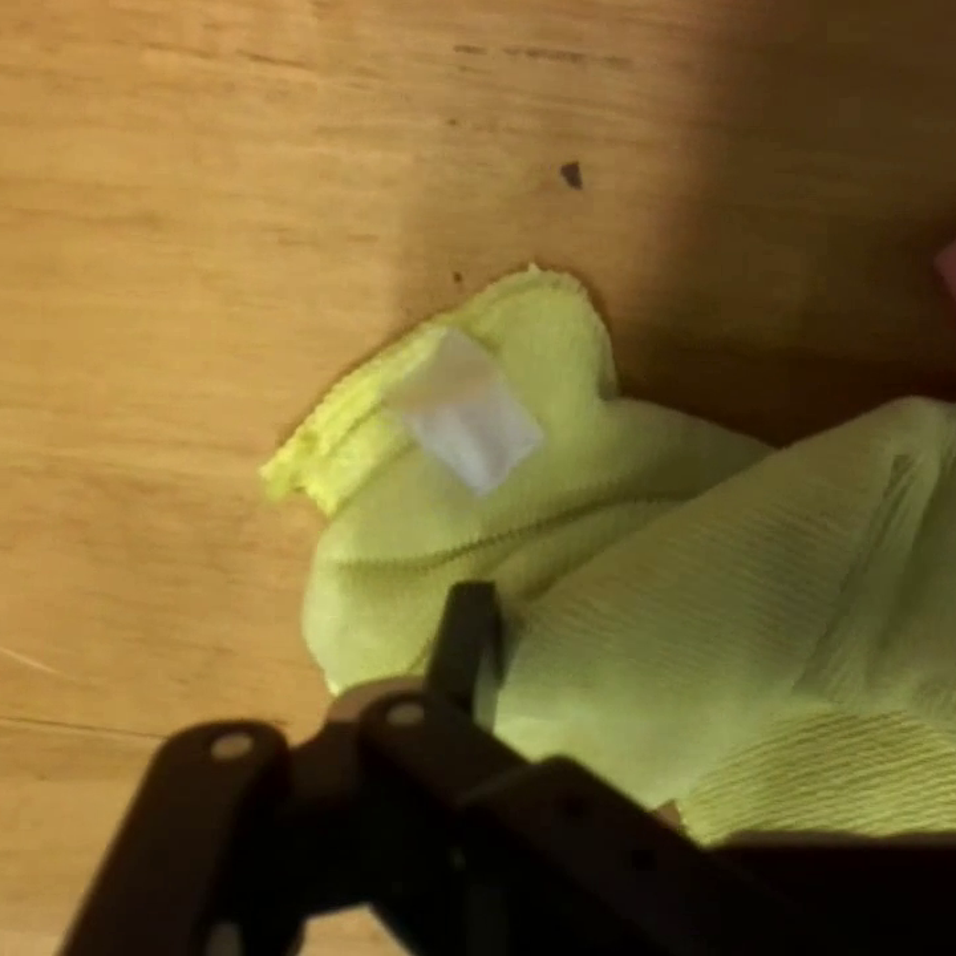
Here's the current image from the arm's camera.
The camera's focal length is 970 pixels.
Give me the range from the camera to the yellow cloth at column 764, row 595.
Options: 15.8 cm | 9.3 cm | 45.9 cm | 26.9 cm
15.8 cm

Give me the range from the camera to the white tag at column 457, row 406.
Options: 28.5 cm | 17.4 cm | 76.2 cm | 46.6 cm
17.4 cm

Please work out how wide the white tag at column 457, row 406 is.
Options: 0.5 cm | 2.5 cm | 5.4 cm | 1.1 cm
2.5 cm

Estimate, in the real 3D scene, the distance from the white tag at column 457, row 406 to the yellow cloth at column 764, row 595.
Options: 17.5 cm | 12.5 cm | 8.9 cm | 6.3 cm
6.3 cm

